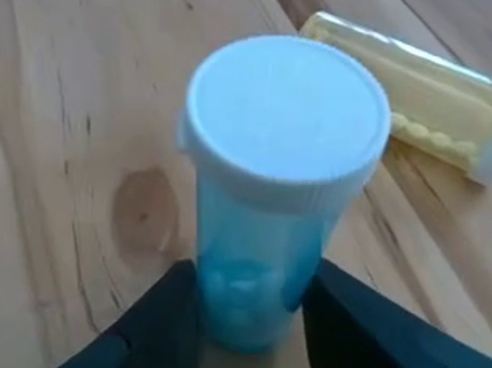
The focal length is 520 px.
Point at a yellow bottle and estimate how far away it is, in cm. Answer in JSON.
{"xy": [465, 118], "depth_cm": 13.6}
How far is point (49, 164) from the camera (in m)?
0.140
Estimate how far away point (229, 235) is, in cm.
7.5
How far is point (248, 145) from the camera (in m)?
0.062
